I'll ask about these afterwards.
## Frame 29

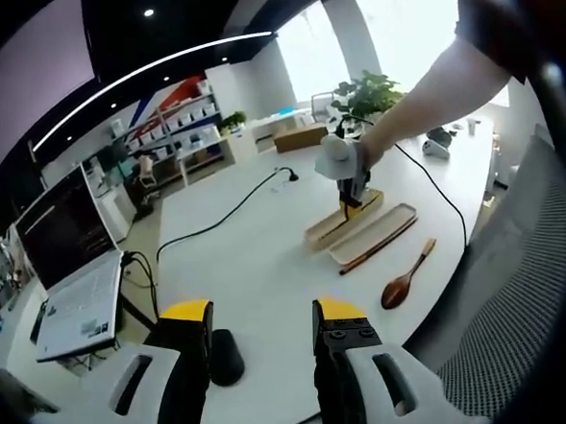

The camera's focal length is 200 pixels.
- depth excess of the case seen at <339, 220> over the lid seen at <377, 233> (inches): 2.5
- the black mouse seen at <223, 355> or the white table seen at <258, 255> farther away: white table
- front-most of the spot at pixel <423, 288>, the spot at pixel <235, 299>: spot at pixel <423, 288>
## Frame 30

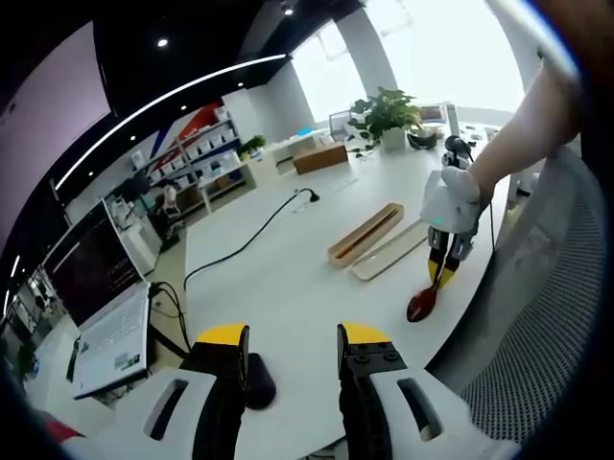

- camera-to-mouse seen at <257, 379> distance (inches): 9.2
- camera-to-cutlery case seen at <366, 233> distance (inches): 18.2
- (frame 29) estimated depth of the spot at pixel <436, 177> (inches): 19.5
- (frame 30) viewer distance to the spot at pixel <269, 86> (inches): 174.3
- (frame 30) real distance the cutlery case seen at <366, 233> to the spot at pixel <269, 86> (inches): 223.5
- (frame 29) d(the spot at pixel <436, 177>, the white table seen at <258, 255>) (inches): 22.6
